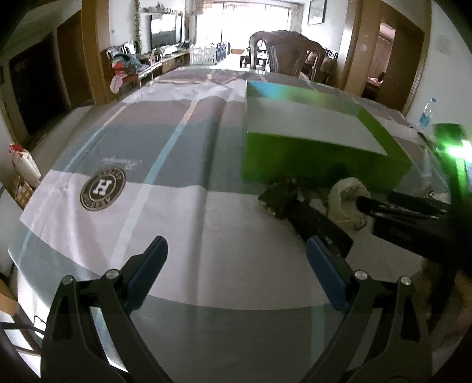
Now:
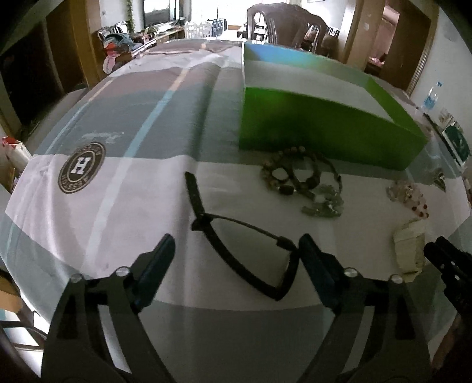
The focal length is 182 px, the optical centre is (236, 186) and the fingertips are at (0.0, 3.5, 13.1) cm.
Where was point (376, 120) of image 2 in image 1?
[366, 154]
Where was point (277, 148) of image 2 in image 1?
[273, 179]
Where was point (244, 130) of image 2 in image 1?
[246, 166]
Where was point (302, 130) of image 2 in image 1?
[297, 164]
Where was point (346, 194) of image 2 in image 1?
[332, 217]
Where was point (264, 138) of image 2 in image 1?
[262, 171]
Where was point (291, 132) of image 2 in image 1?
[287, 166]
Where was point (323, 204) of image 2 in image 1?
[311, 226]
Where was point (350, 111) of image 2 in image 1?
[340, 148]
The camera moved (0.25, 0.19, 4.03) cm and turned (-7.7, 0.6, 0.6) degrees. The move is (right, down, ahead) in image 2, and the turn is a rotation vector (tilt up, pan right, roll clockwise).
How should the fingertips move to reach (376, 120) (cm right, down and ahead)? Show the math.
In image 1: (366, 154)
Lens distortion: too large to triangulate
Depth ≈ 13.9 cm
Right of the camera ≈ 14.8 cm
Down from the camera ≈ -7.0 cm
Offset = (right, down, depth) - fingertips = (14.8, -7.0, 13.9) - (0.0, 3.5, 13.1) = (14.8, -10.5, 0.8) cm
Would the fingertips close on that exact spot? no
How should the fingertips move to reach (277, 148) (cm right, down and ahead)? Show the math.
In image 1: (273, 179)
Lens distortion: small
Corrected for the turn = (273, 179) rotated by (7.7, -0.6, -0.6) degrees = (271, 154)
Disparity in x = 271 - 277 = -6 px, too small to triangulate
Depth ≈ 19.0 cm
Right of the camera ≈ 4.4 cm
Down from the camera ≈ -4.2 cm
Offset = (right, down, depth) - fingertips = (4.4, -4.2, 19.0) - (0.0, 3.5, 13.1) = (4.4, -7.7, 5.9) cm
Would the fingertips close on that exact spot? no
